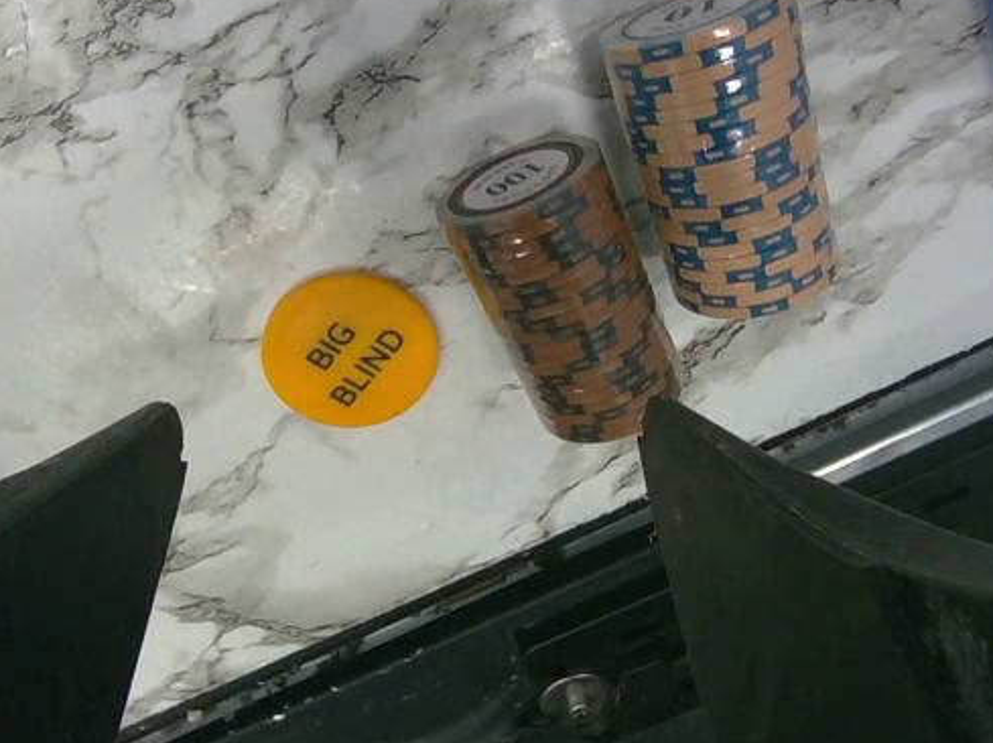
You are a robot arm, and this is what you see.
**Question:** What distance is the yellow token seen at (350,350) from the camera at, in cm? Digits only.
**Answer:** 22.0

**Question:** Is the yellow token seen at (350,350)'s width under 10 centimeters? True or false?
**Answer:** true

